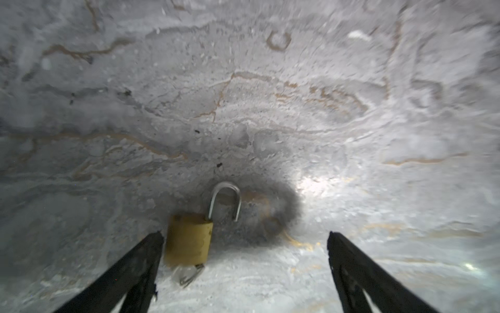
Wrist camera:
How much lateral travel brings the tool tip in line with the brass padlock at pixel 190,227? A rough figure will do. My estimate is 3 cm left.
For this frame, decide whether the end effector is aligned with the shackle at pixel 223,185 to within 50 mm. yes
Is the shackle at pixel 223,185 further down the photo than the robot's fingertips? No.
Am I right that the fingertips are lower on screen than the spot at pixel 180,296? No.
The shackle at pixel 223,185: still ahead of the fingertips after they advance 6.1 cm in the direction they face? no
